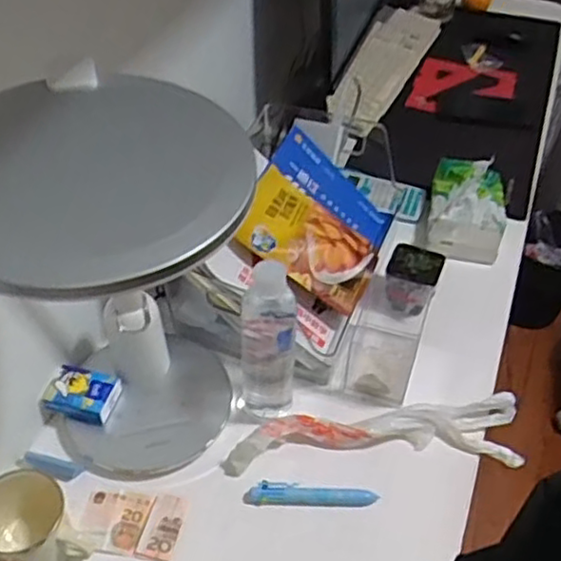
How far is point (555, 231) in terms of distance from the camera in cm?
202.9

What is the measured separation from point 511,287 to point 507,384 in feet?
2.97

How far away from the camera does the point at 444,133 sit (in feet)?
4.51

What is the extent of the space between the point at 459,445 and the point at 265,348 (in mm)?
252

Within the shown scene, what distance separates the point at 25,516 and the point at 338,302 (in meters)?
0.43

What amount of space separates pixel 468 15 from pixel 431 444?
3.654 feet

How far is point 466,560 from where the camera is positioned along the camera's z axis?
43.3 centimetres

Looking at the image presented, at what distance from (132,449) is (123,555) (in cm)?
12.5

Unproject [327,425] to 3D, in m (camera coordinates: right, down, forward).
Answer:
(0.054, 0.166, 0.768)

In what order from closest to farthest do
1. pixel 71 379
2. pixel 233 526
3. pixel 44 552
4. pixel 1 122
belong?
pixel 1 122 → pixel 44 552 → pixel 233 526 → pixel 71 379

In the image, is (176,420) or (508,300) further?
(508,300)

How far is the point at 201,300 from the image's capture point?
0.86 metres

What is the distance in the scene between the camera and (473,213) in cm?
98.9

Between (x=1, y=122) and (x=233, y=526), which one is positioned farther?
(x=233, y=526)

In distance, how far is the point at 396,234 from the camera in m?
1.06

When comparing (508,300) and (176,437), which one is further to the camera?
(508,300)

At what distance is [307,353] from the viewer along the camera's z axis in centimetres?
82.3

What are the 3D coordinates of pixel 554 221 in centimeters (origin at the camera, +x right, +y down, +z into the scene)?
(80.2, -17.1, 202.9)

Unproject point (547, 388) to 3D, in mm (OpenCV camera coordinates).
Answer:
(758, 308, 1930)

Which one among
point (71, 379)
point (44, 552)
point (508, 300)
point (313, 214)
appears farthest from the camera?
point (508, 300)

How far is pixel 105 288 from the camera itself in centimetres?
33.6

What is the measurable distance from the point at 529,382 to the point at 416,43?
3.297 ft

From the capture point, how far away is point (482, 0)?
1.56m
